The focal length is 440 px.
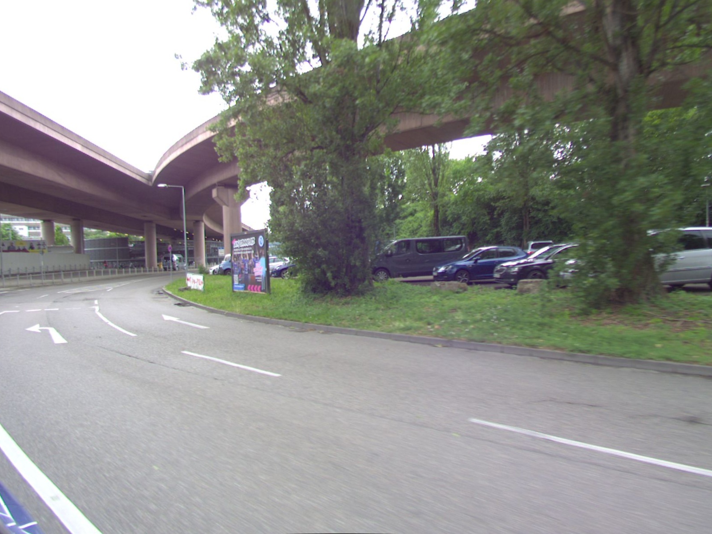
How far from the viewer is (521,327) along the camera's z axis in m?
8.72

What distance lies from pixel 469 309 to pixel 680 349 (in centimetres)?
482

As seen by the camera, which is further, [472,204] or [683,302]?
[472,204]

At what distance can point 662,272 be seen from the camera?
9395mm

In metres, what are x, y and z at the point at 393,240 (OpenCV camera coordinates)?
(1.21, -0.83, 14.36)

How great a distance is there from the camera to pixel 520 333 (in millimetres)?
8333

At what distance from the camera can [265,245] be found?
18.5 meters

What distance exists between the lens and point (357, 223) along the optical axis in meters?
15.5

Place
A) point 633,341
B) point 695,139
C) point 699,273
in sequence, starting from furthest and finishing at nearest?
point 699,273, point 695,139, point 633,341

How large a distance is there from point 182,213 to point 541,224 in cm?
5865

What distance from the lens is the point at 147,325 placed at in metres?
11.9

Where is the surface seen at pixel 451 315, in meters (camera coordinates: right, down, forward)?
(2.21, 1.10, 10.41)

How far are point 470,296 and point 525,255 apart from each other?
420 centimetres

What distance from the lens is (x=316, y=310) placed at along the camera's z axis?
41.0 ft

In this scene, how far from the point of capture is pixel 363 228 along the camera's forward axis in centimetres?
1563

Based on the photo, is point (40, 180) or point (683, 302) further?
point (40, 180)

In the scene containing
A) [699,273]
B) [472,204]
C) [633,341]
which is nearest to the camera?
[633,341]

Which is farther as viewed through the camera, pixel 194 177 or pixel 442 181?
pixel 194 177

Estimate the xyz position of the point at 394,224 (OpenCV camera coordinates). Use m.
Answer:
(1.25, -1.34, 14.55)

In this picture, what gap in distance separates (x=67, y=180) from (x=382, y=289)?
47.8 metres

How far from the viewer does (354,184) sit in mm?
13787

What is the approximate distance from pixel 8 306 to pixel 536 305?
67.4 ft

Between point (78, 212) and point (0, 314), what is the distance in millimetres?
71219
